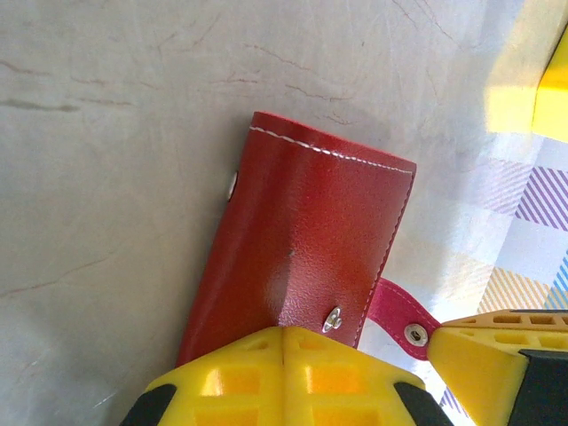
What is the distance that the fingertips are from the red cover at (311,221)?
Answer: My estimate: 3.5 cm.
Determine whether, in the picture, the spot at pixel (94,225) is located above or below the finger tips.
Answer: In the picture, the spot at pixel (94,225) is above the finger tips.
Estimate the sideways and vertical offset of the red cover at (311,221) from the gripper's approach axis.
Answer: Move 0.7 cm right and 3.4 cm up.
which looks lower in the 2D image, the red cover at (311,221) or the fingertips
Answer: In the 2D image, the fingertips appear lower than the red cover at (311,221).
